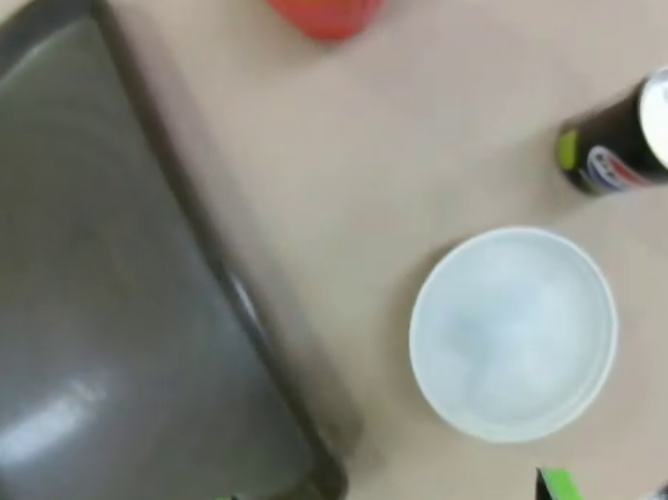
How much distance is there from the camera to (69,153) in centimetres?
30.1

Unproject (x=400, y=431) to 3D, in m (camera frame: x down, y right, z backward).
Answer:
(0.114, 0.041, -0.318)

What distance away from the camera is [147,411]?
30.4cm

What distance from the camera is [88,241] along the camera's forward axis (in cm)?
30.1

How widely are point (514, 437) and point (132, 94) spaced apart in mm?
312

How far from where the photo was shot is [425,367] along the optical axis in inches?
11.79

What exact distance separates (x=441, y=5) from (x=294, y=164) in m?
0.136

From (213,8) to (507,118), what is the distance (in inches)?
7.67

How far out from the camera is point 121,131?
0.306 m

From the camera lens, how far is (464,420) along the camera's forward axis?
297 mm

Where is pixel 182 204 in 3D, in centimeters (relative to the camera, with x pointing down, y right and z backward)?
(-2.7, -8.8, -30.2)

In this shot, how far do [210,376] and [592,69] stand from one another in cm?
30.5

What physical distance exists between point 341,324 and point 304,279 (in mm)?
35

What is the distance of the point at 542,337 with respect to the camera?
0.296 meters

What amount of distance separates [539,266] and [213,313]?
0.193 m

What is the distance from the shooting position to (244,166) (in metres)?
0.314

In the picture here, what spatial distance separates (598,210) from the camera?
0.300 m

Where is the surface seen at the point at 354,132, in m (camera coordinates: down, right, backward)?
(-0.070, 0.012, -0.313)
